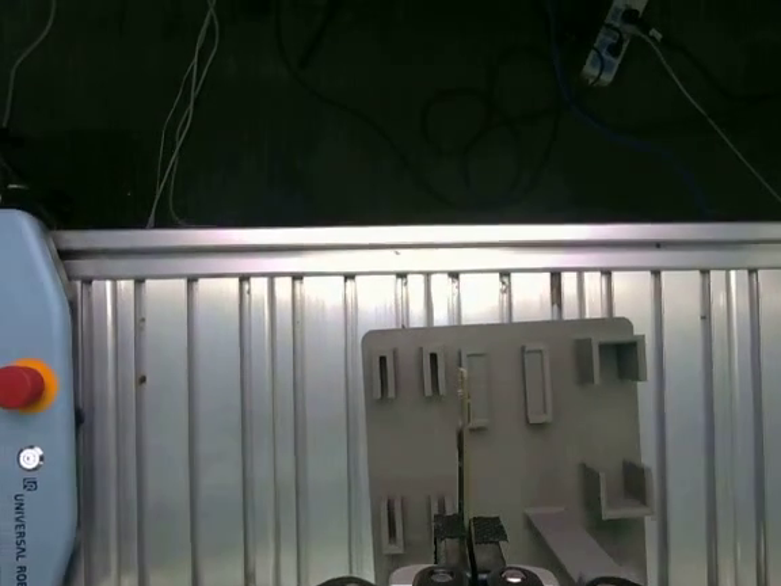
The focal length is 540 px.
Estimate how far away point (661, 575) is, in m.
0.41
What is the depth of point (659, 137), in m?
1.27
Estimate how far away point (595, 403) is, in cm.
40.9
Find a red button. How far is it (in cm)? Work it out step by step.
Position in the image: (22, 385)
Opposite edges: (22, 366), (22, 408)
Size in the image = 408 - 366 = 42 px
Physical size ≈ 2.8 cm
Depth = focal length * physical size / size in the image = 540 * 2.8 / 42 = 36.0 cm
